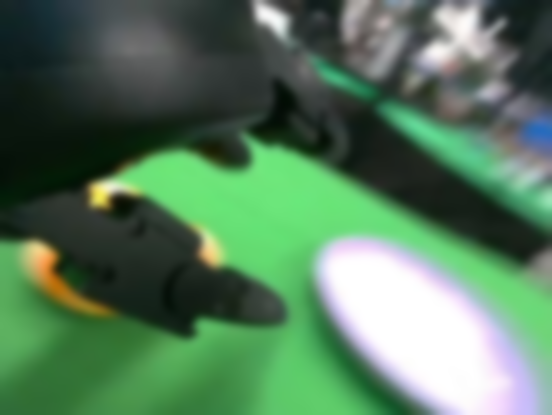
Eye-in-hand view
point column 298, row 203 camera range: 39.2 cm
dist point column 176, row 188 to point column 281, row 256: 11.7 cm
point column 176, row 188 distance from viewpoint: 31.7 cm
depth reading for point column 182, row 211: 28.8 cm
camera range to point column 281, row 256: 29.0 cm
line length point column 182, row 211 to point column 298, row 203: 14.6 cm
